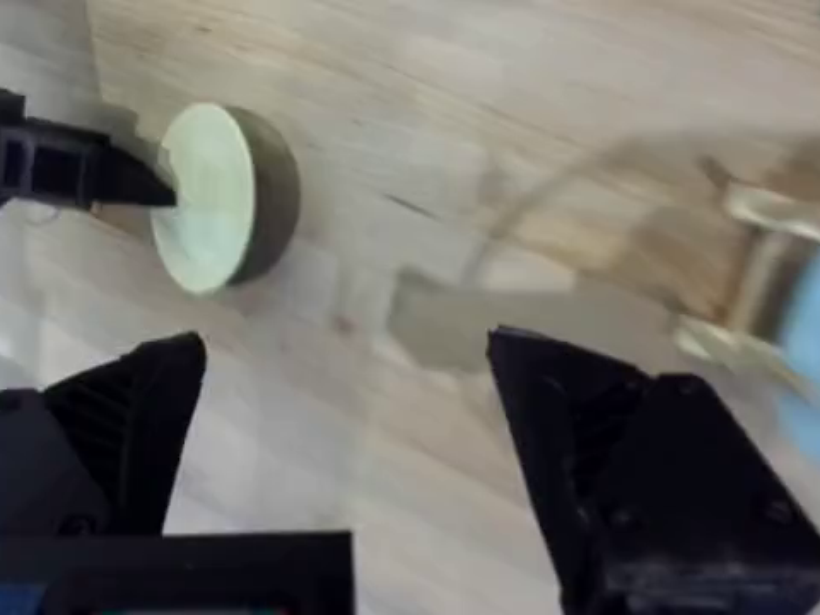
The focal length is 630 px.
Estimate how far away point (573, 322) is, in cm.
34.4
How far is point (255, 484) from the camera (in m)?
0.428
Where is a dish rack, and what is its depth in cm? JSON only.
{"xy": [762, 257], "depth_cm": 30.2}
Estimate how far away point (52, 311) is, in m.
0.474
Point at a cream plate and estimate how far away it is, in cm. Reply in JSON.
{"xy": [207, 195], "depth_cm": 38.9}
